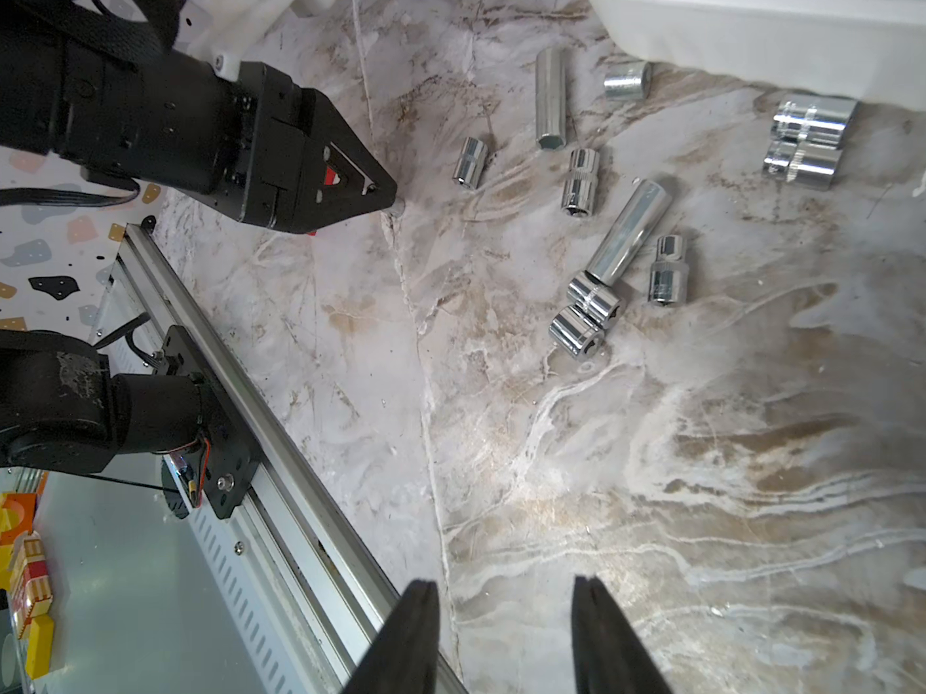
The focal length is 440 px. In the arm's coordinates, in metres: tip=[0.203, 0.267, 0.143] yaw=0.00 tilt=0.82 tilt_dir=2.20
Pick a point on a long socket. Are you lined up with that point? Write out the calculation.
Long socket: at (644, 209)
Where the gripper would land if it went straight down: (659, 511)
Offset right in the picture ~ 0.005 m (as if seen from straight overhead; perspective puts the point's pixel left of the landing spot)
Offset up in the picture ~ 0.130 m
Picture right, in the arm's axes = (cos(yaw), sin(yaw)) = (cos(0.00), sin(0.00)) = (1.000, 0.000)
Picture up, in the arm's axes = (-sin(yaw), cos(yaw)) = (0.000, 1.000)
Move = offset right * picture right + offset up * picture up = 0.005 * (1.000, 0.000) + 0.130 * (0.000, 1.000) = (0.005, 0.130) m
Target = tip + move = (0.203, 0.267) + (0.005, 0.130) = (0.208, 0.397) m
Distance to move = sqrt(0.005**2 + 0.130**2) = 0.130 m
Lined up (within 0.02 m)? 0.130 >= 0.02, so no
